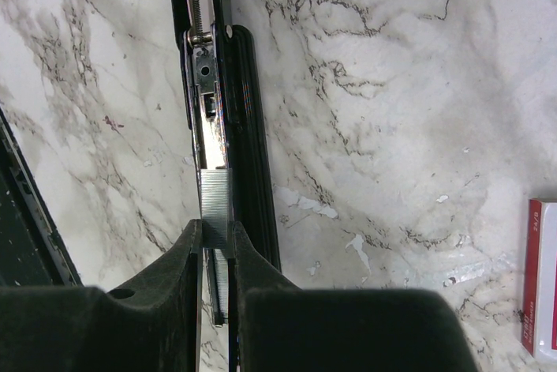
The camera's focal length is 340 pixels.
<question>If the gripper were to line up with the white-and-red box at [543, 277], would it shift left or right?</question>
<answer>Right.</answer>
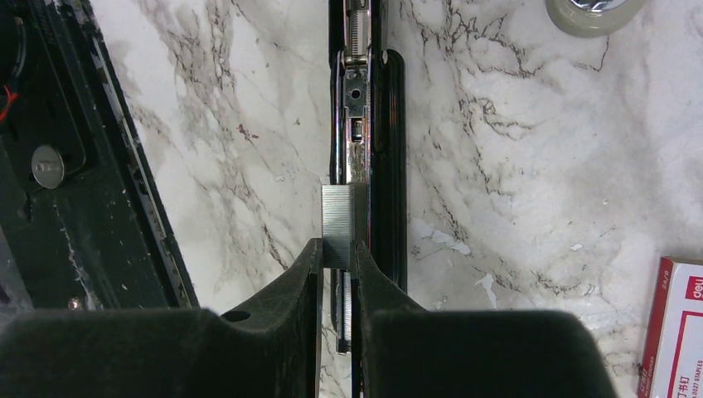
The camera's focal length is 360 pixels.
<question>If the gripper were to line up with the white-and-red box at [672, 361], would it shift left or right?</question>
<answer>Right.</answer>
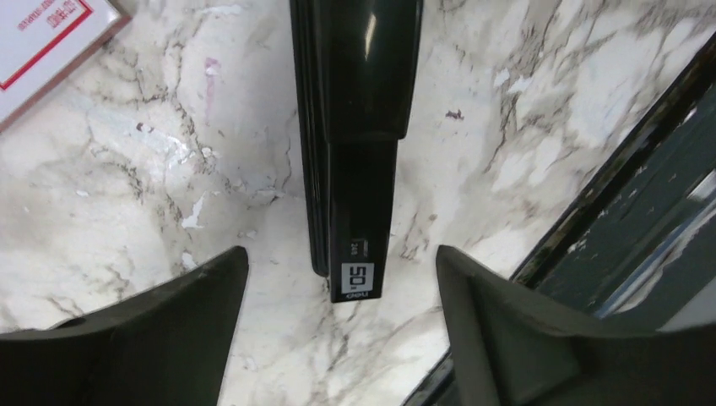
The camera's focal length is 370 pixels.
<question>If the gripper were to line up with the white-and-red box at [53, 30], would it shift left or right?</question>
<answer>Left.</answer>
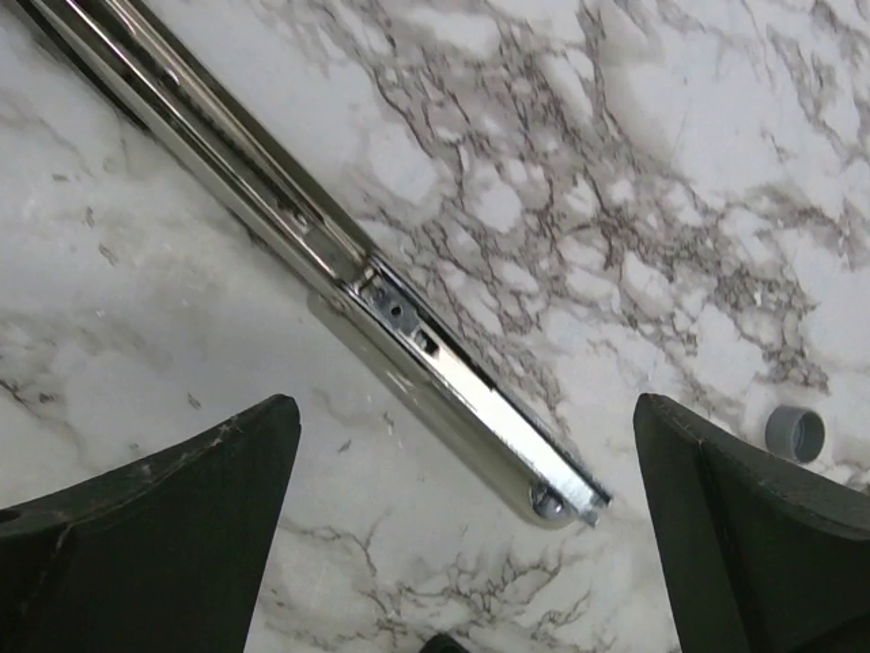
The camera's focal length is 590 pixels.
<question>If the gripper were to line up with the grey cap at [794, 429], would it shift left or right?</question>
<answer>Right.</answer>
